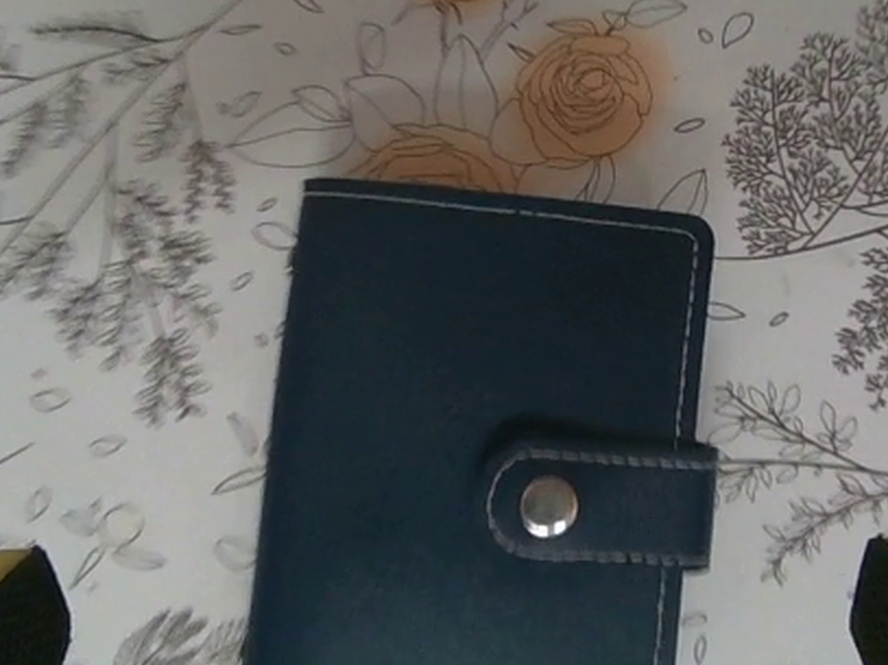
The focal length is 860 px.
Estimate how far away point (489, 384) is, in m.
0.148
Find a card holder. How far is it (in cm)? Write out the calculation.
Location: (478, 500)
Opposite edges: (268, 470), (712, 522)
Span in the image = √((712 − 268)² + (522 − 470)²) = 447 px
Actual span ≈ 7.8 cm
Depth = focal length × actual span / span in the image = 860 × 7.8 / 447 = 15.0 cm
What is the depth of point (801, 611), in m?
0.160
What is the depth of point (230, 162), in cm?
17.5
